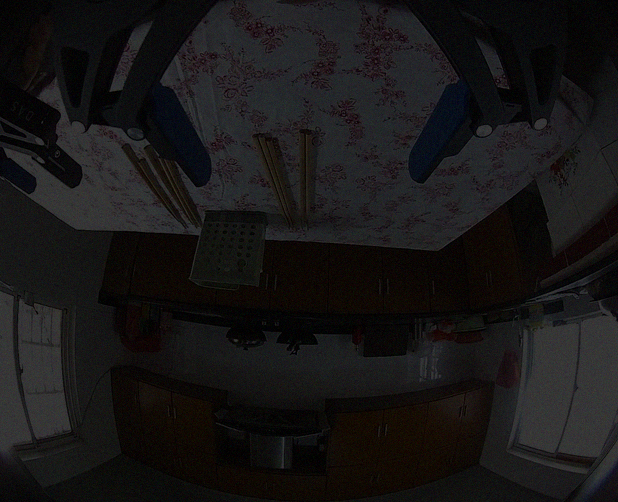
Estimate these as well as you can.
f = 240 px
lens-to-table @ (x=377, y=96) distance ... 0.6 ft
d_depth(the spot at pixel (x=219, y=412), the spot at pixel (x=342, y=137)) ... 3.9 ft
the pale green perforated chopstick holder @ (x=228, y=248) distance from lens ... 1.4 ft
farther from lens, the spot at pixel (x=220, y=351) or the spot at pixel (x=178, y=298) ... the spot at pixel (x=220, y=351)
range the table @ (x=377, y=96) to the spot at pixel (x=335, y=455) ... 6.7 ft
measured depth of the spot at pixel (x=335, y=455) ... 4.3 ft
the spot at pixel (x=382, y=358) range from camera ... 6.3 ft
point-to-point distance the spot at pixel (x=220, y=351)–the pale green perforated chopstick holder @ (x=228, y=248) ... 6.0 ft
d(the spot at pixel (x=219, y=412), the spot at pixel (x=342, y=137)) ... 6.5 ft
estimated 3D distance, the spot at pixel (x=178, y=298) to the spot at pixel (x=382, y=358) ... 5.7 ft
